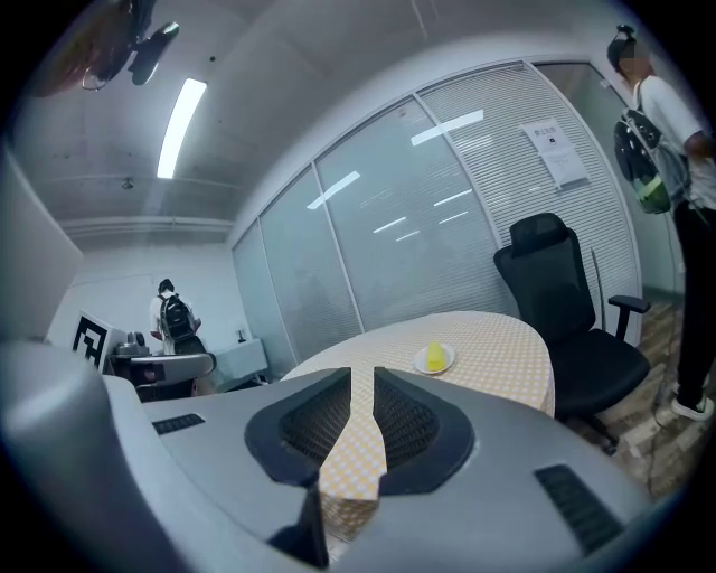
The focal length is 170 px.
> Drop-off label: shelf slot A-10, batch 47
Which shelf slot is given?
Slot A-10
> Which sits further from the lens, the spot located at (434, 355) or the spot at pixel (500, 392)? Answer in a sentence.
Looking at the spot at pixel (500, 392) and the spot located at (434, 355), the one further back is the spot located at (434, 355).
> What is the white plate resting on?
The table with the checkered cloth.
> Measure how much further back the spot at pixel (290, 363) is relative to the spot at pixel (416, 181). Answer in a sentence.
With the spot at pixel (416, 181) set to zero depth, the spot at pixel (290, 363) sits at 0.960 metres.
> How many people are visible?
There are two people visible.
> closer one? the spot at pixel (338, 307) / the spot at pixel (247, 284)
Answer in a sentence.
For the spot at pixel (338, 307) versus the spot at pixel (247, 284), closer to the camera is the spot at pixel (338, 307).
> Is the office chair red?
No, the office chair is black.
